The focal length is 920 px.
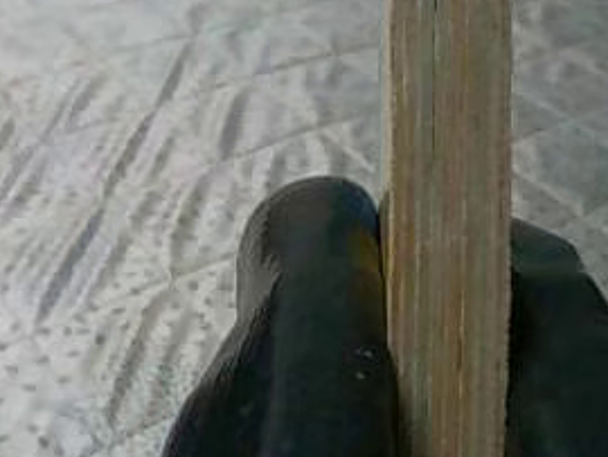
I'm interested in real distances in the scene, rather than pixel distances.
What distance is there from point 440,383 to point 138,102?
73.1 centimetres

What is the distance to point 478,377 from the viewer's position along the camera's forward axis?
66 mm

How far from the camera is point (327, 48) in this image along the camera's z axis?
855 mm

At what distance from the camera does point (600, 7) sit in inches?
37.43

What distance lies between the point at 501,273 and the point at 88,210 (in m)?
0.62

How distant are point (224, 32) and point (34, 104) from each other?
0.658 feet

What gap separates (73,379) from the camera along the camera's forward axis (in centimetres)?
54.4

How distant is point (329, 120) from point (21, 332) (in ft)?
1.03

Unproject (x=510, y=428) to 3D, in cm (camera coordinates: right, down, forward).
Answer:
(1.5, 1.4, 6.5)

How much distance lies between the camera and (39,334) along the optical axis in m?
0.57

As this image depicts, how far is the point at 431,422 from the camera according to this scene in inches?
2.60

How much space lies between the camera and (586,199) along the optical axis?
69.5 centimetres

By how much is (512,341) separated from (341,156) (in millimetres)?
656

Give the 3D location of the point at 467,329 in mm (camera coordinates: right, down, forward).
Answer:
(12, 7, 66)

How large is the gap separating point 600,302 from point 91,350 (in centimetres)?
51.7

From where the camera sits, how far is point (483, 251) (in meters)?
0.07

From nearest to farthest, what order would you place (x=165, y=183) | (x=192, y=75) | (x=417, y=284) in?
(x=417, y=284)
(x=165, y=183)
(x=192, y=75)

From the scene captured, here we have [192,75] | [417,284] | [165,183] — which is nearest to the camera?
[417,284]

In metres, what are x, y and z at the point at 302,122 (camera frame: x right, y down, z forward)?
(-0.001, -0.089, 0.758)

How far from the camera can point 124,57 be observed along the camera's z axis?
83.0cm

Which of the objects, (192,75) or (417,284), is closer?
(417,284)
